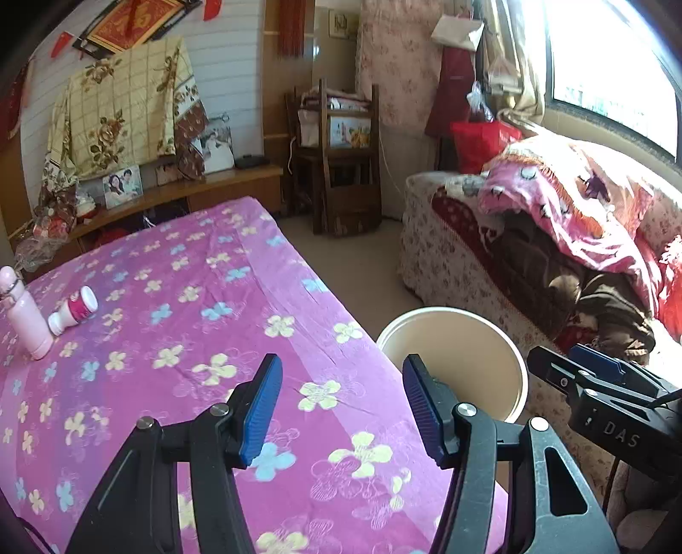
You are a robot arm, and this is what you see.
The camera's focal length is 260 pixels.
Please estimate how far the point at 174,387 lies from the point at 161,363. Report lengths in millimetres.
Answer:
approx. 44 millimeters
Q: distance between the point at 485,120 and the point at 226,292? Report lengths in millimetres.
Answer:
approx. 1308 millimeters
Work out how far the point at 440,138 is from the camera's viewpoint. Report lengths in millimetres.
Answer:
approx. 1301 millimeters
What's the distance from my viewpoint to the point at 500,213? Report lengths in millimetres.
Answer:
approx. 571 millimeters
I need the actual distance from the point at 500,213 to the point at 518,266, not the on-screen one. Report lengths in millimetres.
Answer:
approx. 157 millimeters
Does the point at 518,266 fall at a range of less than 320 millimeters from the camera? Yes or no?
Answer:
no
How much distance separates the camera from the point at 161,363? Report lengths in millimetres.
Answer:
approx. 251 millimeters
